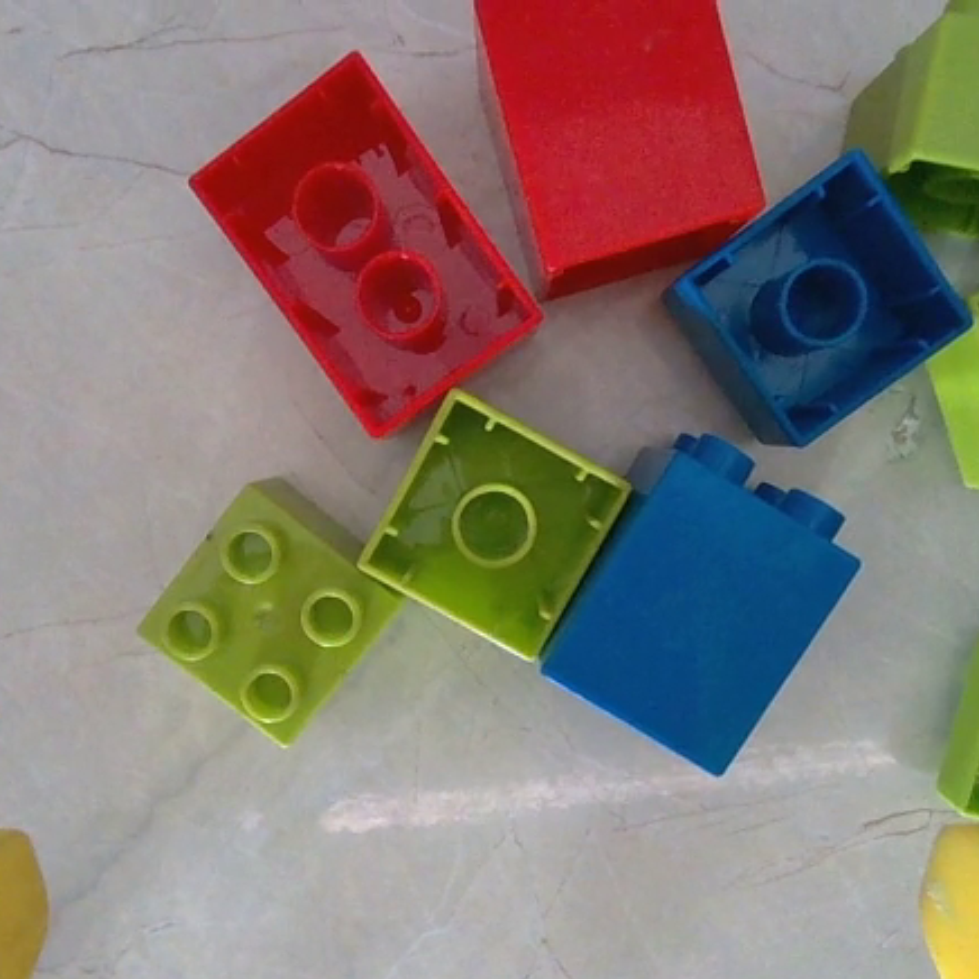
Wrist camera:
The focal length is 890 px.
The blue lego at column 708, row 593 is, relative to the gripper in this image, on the right.
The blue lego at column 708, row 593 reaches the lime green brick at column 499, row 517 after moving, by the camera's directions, 3.0 cm to the left, 1.1 cm up and 1.2 cm forward.
